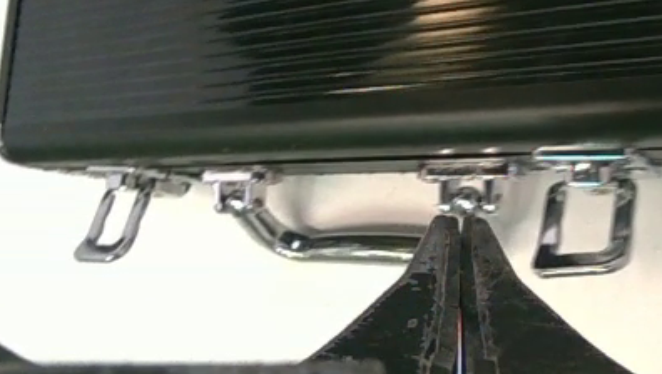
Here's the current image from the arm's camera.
camera range to the surface at (126, 334): 35 cm.
distance the surface at (370, 144) to the surface at (590, 194): 8 cm.
point-to-point distance the surface at (636, 79)–the surface at (617, 166): 3 cm.
distance camera to the surface at (156, 201): 35 cm.
nearer the camera, the surface at (590, 194) or the surface at (617, 166): The surface at (617, 166).
the surface at (636, 79) depth (from camera): 16 cm.
the surface at (370, 144) observed depth: 21 cm.
